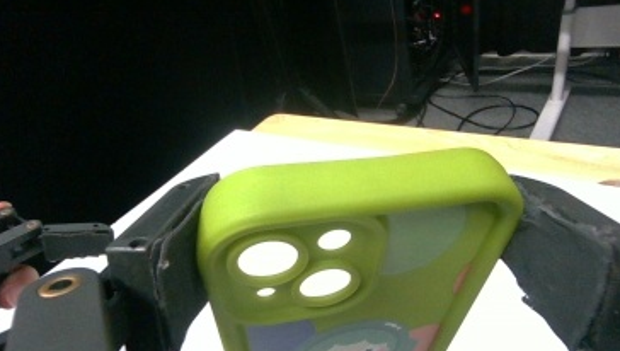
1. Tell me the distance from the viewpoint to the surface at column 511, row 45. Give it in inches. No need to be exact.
About 75 in.
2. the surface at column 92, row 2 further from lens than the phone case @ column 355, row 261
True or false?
true
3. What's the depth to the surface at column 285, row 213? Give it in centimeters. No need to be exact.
Maybe 7 cm.
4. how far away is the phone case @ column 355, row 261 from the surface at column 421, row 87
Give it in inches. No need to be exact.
roughly 71 in
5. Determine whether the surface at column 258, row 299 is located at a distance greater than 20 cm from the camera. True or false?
false
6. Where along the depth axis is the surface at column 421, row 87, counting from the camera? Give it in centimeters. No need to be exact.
Roughly 175 cm from the viewpoint.
